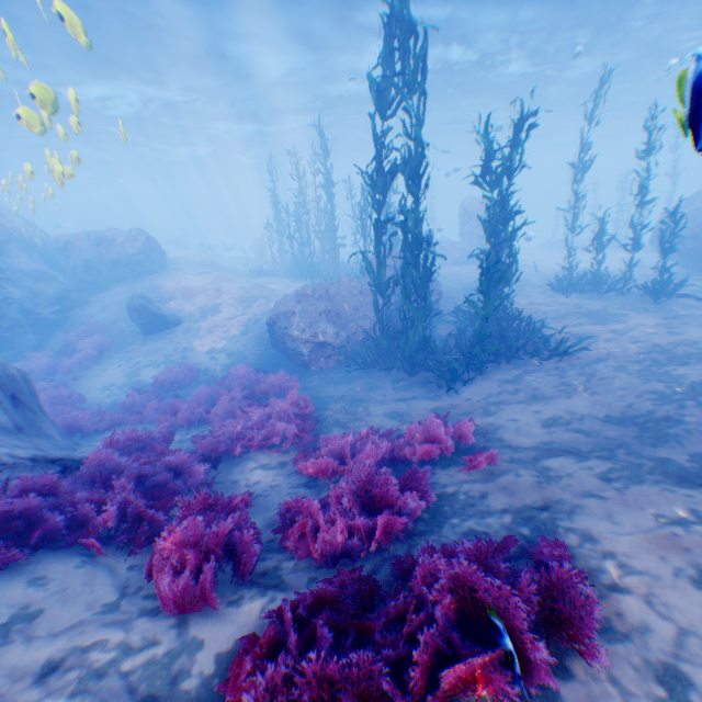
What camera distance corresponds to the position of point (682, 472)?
402 cm

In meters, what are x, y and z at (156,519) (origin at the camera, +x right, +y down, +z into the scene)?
(-2.20, 1.91, 3.97)

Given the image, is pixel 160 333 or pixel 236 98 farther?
pixel 236 98

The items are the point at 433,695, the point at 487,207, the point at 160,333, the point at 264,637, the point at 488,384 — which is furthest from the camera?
the point at 160,333

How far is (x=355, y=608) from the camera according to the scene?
2.52m

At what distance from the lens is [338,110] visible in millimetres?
30250

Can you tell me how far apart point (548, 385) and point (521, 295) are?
7230 mm

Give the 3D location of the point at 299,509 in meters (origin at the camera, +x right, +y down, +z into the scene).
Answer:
(-0.57, 1.77, 3.92)

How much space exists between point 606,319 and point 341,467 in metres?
8.73

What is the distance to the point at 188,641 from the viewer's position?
8.38ft

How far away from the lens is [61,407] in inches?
401

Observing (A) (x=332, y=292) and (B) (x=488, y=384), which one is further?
(A) (x=332, y=292)

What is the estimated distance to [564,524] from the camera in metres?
3.49

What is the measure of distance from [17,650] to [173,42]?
25678 millimetres

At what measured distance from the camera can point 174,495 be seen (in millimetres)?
4910

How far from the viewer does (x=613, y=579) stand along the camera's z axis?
2.78 meters

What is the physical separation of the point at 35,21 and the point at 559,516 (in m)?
27.2

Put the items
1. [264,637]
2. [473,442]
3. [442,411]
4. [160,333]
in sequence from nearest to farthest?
[264,637] → [473,442] → [442,411] → [160,333]

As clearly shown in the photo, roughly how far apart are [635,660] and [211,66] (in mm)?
29217

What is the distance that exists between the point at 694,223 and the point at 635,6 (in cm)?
1237

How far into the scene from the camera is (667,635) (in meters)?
2.31

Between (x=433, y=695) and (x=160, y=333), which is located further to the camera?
(x=160, y=333)

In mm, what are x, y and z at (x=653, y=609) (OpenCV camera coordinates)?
(2151, 1838, 2498)
